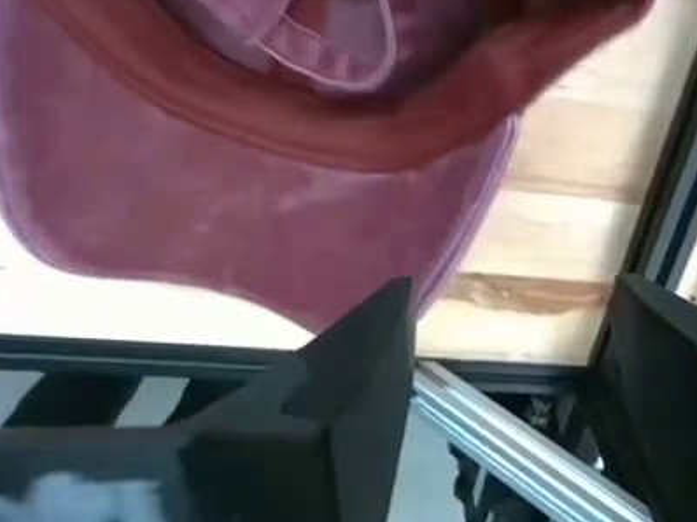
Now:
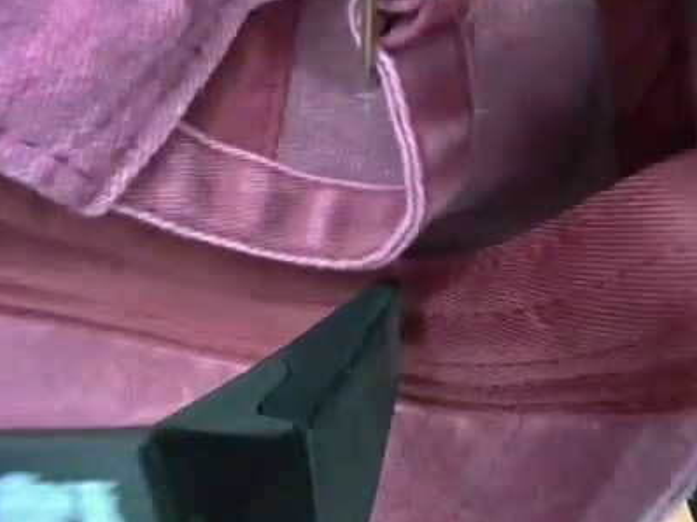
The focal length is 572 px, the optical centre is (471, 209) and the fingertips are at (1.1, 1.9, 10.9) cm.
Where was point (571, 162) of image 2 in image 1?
[465, 41]
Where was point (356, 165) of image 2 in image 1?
[357, 38]
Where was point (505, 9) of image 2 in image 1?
out of view
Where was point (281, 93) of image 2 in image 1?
[326, 6]
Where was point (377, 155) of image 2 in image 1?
[370, 37]
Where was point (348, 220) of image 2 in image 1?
[356, 67]
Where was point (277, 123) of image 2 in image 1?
[325, 19]
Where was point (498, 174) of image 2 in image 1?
[428, 45]
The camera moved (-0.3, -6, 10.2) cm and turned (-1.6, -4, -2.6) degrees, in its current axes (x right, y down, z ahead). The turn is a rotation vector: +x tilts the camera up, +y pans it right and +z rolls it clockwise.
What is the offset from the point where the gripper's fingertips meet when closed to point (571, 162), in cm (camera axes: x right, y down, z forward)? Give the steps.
Same point in image 1: (465, 41)
Lens distortion: small
Without the rotation = (465, 41) rotated by (1.6, 4, 2.6) degrees = (513, 24)
Parallax in y = 24 - 162 = -138 px
Pixels from centre = 24 - 209 = -185 px
Depth = (focal length × move down - pixels from centre × move ahead) / parallax = (572 × (-6) - (-185) × 10.2) / (-138) = (-3432 - (-1887)) / (-138) = -1545 / (-138) = 11.2 cm
Right of the camera = (x - centre x) × depth / focal length = (571 - 471) × 11.2 / 572 = 2.0 cm
Down from the camera = (y - centre y) × depth / focal length = (162 - 209) × 11.2 / 572 = -0.9 cm
Offset = (right, down, depth) - fingertips = (2.0, -0.9, 11.2) - (1.1, 1.9, 10.9) = (0.9, -2.8, 0.3) cm
Between the fingers? no
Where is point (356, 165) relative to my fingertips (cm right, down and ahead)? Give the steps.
Same point in image 1: (357, 38)
Lens distortion: small
Without the rotation = (357, 38) rotated by (1.6, 4, 2.6) degrees = (405, 18)
Parallax in y = 18 - 165 = -147 px
Pixels from centre = 18 - 209 = -191 px
Depth = (focal length × move down - pixels from centre × move ahead) / parallax = (572 × (-6) - (-191) × 10.2) / (-147) = (-3432 - (-1948.2)) / (-147) = -1483.8 / (-147) = 10.1 cm
Right of the camera = (x - centre x) × depth / focal length = (356 - 471) × 10.1 / 572 = -2.0 cm
Down from the camera = (y - centre y) × depth / focal length = (165 - 209) × 10.1 / 572 = -0.8 cm
Offset = (right, down, depth) - fingertips = (-2.0, -0.8, 10.1) - (1.1, 1.9, 10.9) = (-3.1, -2.7, -0.8) cm
Between the fingers? no
